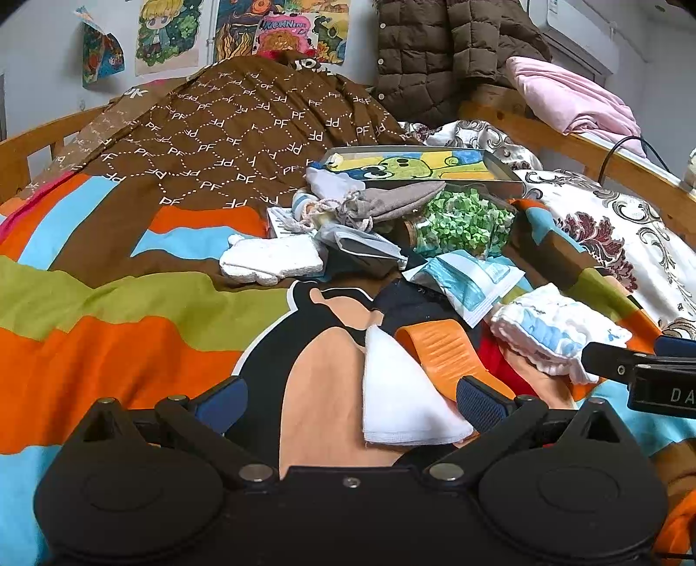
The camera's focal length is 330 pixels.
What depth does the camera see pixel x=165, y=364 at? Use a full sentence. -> Seen from the camera, pixel x=165, y=364 lies at a depth of 18.1 centimeters.
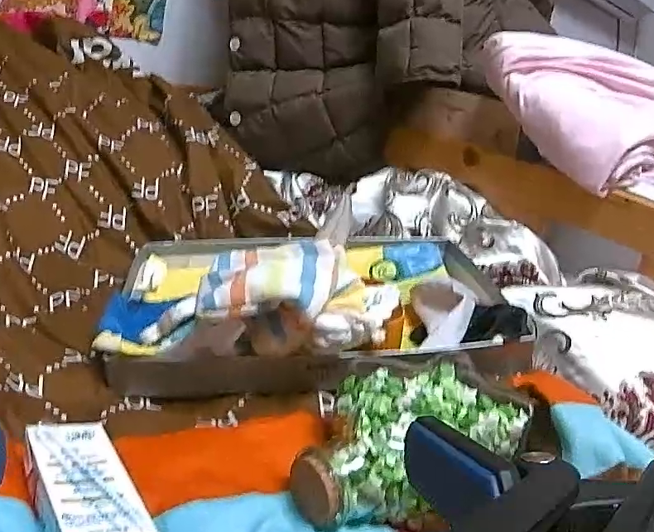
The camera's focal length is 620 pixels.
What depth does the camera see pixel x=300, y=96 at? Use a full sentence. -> Seen from the camera, pixel x=300, y=96 lies at a depth of 98.5 centimeters.
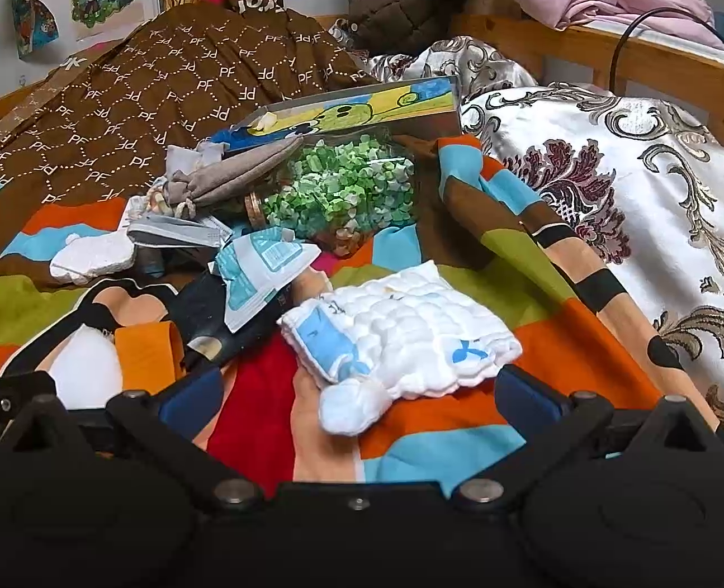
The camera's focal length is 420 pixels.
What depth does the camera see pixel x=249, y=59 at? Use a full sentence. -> Seen from the camera, pixel x=249, y=59 lies at a depth of 86.8 centimeters.
